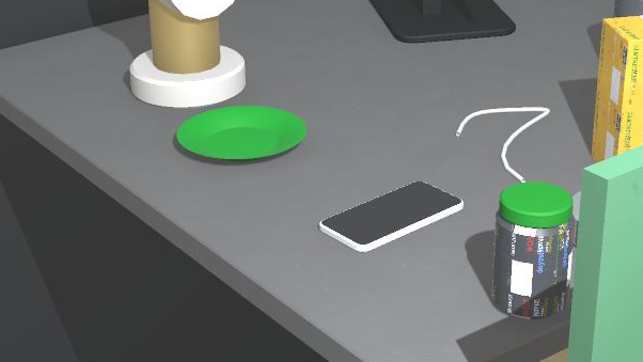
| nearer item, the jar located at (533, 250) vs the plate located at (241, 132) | the jar |
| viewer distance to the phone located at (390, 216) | 1.28 m |
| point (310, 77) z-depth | 1.63 m |
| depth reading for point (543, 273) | 1.09 m |
